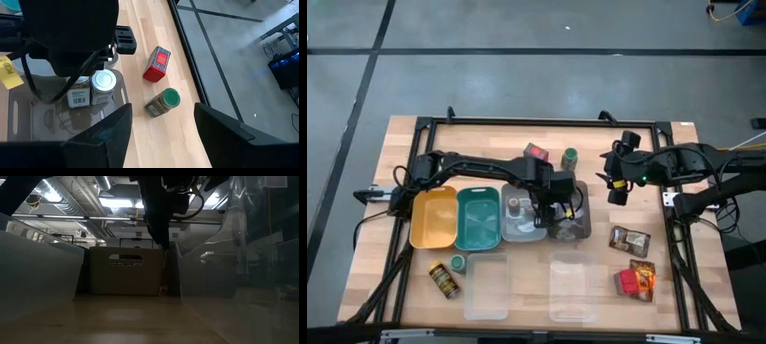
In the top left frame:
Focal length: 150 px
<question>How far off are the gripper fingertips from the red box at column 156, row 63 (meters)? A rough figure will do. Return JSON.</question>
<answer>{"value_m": 0.31}</answer>
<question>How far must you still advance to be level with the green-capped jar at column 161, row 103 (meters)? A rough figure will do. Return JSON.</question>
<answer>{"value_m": 0.21}</answer>
